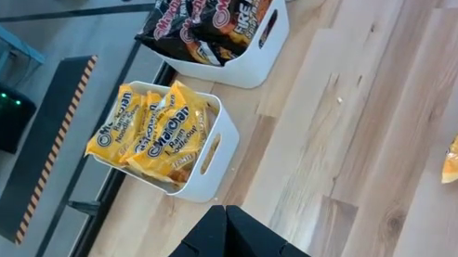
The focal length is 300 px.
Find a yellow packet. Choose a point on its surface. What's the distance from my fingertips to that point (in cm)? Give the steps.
Where the fingertips would meet: at (223, 219), depth ≈ 11.0 cm
Yellow packet: at (112, 139), depth ≈ 44.3 cm
Ahead = object depth - fingertip depth = 44.3 - 11.0 = 33.3 cm
Right of the fingertips ≈ -13.1 cm
Down from the fingertips ≈ -5.9 cm
Total distance = √(ahead² + right² + down²) = √(33.3² + (-13.1)² + (-5.9)²) = 36.3 cm
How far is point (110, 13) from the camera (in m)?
2.309
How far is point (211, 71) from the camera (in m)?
0.448
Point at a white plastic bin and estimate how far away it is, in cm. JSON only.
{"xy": [197, 191], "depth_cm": 38.5}
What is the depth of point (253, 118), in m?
0.437
